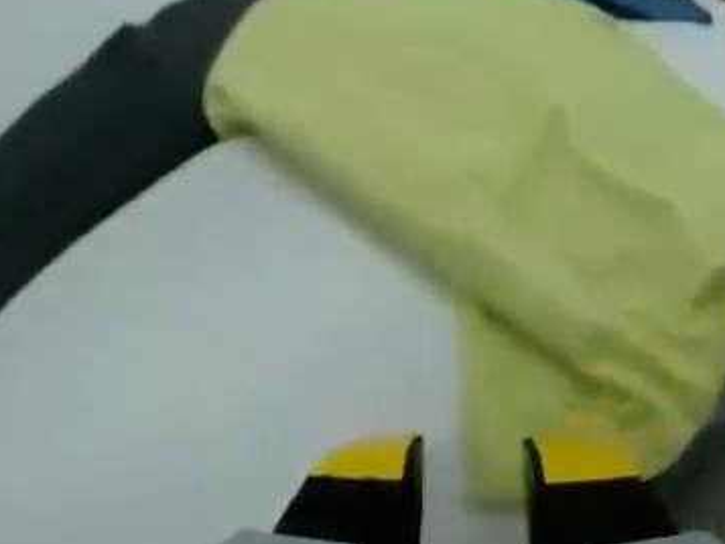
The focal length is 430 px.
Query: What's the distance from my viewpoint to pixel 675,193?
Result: 187 millimeters.
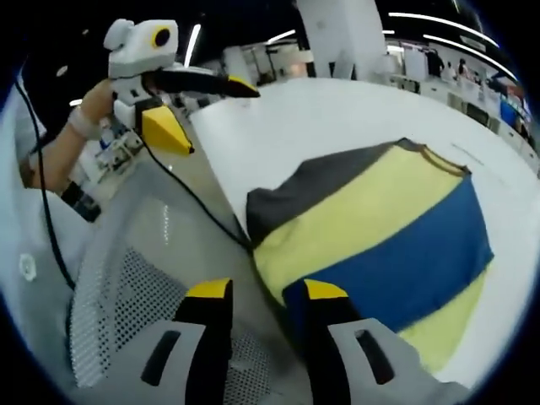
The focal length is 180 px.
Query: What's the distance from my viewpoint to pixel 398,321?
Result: 103 millimeters.
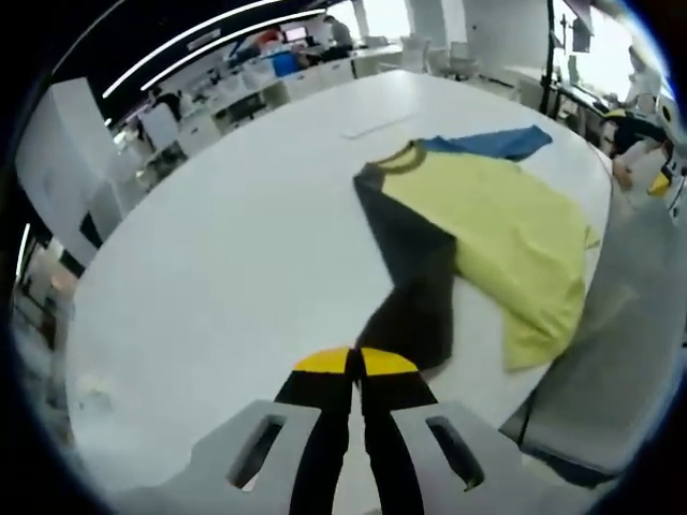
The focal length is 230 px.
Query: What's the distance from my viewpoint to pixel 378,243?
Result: 302 millimeters.
